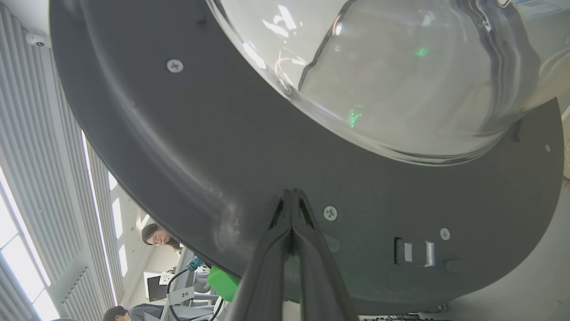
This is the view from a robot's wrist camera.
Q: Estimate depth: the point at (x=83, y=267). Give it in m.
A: 2.8 m
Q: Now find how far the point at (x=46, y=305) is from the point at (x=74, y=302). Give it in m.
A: 0.6 m
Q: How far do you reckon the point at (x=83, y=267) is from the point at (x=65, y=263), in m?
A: 0.3 m
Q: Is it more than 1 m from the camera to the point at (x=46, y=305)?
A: yes
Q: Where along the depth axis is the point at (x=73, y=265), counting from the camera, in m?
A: 2.6 m
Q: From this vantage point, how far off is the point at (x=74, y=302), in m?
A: 2.7 m
